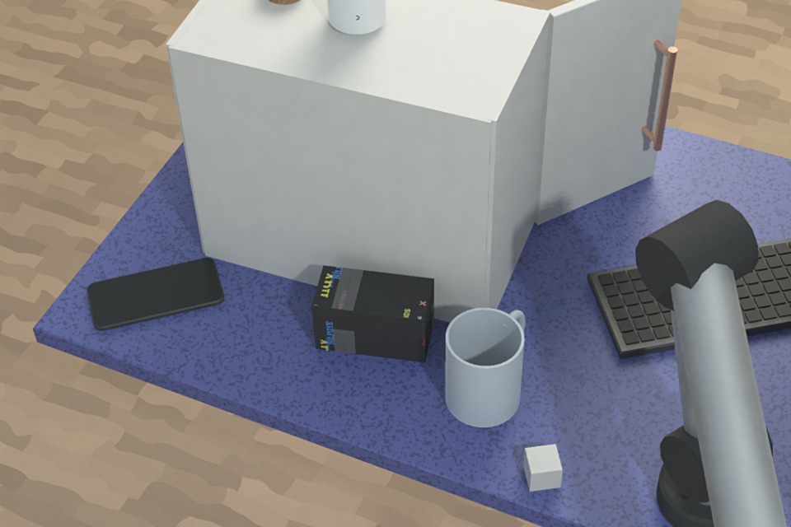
The scene depth at point <675, 252> is 4.2 feet.
The scene depth at the mug @ <484, 347> is 5.3 feet.
Comparing point <724, 412> with the phone @ <155, 294>, the nearer to the camera is point <724, 412>.
The distance between the lens and the box @ <373, 313> is 5.3 feet.
The real-world distance between the mug @ <484, 347> and the phone @ <155, 294> is approximately 1.4 feet.
